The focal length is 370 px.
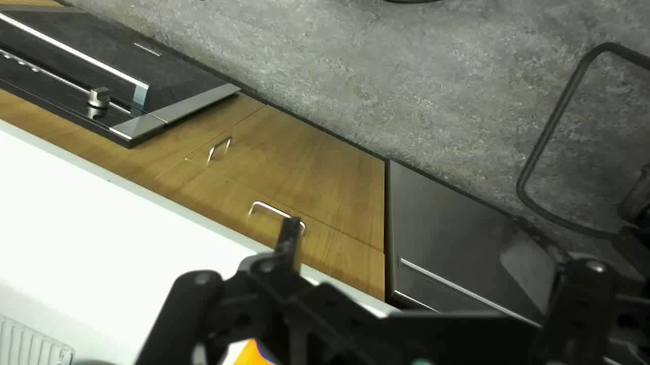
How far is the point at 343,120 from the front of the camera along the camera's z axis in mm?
1355

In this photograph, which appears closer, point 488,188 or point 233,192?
point 233,192

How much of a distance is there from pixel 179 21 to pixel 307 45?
45.6 cm

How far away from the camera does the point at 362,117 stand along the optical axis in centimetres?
134.1

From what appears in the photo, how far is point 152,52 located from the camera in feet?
3.731

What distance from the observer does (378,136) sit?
4.463 feet

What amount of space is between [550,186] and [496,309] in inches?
32.26

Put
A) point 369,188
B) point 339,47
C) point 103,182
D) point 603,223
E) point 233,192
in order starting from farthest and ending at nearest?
point 603,223
point 339,47
point 369,188
point 233,192
point 103,182

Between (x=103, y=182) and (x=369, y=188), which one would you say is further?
(x=369, y=188)

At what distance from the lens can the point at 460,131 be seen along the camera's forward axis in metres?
1.315

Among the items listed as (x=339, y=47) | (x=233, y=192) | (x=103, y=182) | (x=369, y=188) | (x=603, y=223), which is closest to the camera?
(x=103, y=182)

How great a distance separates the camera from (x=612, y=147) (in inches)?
50.05

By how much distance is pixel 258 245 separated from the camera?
0.576m

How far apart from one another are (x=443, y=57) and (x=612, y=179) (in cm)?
74.2

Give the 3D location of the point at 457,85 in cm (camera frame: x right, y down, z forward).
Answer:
(44.2, -32.9, 125.9)

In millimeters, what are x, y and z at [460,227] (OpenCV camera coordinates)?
(360, 119, 1002)

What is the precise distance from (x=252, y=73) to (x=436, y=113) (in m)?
0.667

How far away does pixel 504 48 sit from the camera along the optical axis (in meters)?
1.199

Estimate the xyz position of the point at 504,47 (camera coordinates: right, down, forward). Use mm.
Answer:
(572, -437, 1197)

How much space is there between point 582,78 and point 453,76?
0.406 m

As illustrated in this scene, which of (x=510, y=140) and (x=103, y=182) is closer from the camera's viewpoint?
(x=103, y=182)

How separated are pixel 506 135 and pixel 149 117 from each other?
1126 millimetres

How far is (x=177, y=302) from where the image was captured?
9.9cm
